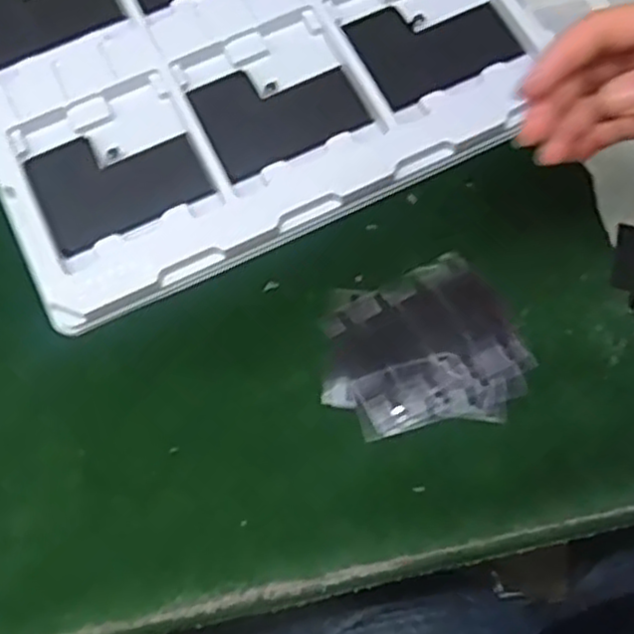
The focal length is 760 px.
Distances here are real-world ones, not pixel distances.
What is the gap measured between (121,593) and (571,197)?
314 mm

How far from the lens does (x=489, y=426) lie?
385 millimetres

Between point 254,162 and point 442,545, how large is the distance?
223mm

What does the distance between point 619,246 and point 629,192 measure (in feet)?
0.113

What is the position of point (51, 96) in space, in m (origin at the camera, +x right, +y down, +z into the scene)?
(-0.154, -0.128, 0.434)

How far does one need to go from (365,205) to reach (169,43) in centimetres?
15.2

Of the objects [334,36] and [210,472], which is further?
[334,36]

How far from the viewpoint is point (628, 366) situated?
1.308 ft

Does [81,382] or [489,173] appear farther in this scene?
[489,173]

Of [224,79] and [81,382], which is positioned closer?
[81,382]

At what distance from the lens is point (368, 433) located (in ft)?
1.268

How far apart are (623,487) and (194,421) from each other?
0.696ft

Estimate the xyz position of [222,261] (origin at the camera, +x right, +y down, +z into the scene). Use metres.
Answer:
(-0.051, -0.030, 0.406)

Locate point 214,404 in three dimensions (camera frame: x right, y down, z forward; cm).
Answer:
(-5.3, 4.5, 39.1)

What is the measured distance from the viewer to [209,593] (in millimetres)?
363

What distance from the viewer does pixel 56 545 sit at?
36.6 cm

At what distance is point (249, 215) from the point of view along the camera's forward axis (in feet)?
1.344

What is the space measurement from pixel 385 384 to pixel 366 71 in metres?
0.180

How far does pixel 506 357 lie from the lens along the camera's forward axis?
15.72 inches

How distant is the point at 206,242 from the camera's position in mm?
406

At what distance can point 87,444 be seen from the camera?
0.381 metres
